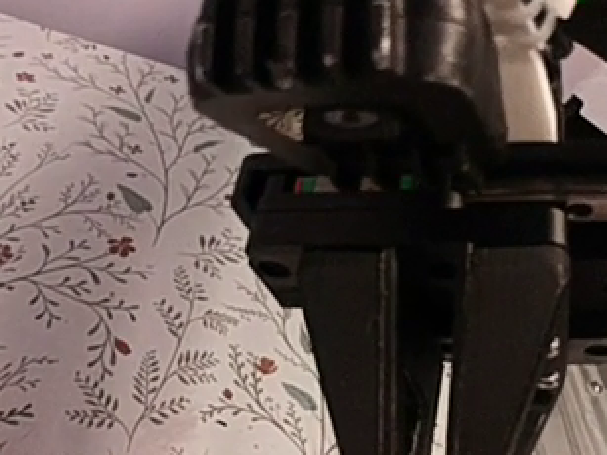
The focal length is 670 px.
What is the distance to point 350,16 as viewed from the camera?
0.224ft

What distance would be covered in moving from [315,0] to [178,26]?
0.606 m

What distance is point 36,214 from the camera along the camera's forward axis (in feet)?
1.311

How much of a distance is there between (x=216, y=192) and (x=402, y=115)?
1.331ft

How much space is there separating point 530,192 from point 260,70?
8.7 cm

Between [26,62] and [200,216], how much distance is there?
0.226m

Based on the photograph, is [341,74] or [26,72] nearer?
[341,74]

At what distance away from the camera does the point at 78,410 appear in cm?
30.5

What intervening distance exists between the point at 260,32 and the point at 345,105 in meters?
0.014

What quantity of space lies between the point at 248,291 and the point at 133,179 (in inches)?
4.84

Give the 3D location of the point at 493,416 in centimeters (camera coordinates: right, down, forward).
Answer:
(3.5, 3.6, 12.1)

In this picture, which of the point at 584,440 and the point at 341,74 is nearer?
the point at 341,74

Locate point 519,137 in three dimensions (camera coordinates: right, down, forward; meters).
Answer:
(0.046, -0.019, 0.139)

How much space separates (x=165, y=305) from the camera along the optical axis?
1.248 feet

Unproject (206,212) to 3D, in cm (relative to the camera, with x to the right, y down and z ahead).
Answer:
(-6.6, -1.0, 45.9)

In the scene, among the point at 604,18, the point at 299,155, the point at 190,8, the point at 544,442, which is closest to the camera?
the point at 299,155

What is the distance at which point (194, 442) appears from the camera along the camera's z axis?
31.5 cm

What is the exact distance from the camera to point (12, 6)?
0.627 meters

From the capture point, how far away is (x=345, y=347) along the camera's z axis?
13.4 centimetres

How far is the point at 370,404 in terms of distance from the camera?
0.426 ft

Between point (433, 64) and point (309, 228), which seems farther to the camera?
point (309, 228)

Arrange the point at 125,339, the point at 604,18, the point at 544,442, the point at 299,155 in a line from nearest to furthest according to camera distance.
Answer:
the point at 299,155 → the point at 604,18 → the point at 125,339 → the point at 544,442

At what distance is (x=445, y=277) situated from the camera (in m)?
0.138
